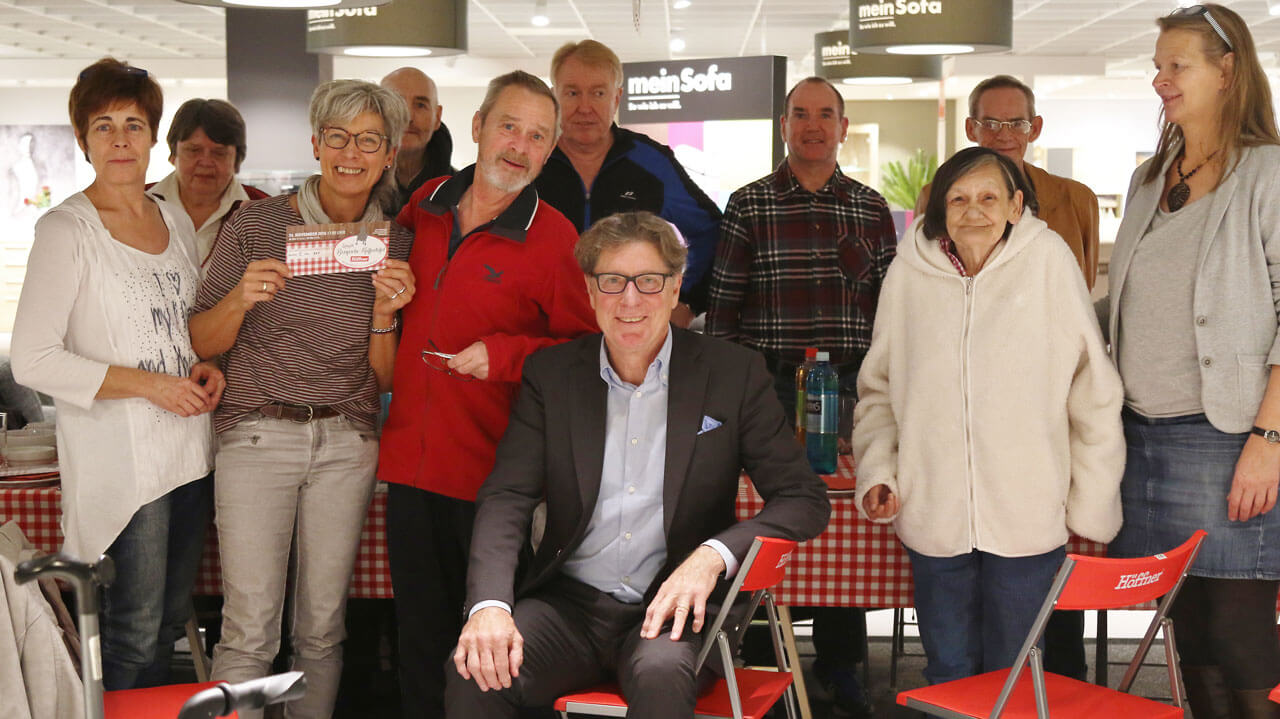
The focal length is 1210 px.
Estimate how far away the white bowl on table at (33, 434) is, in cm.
336.1
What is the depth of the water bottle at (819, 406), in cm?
331.6
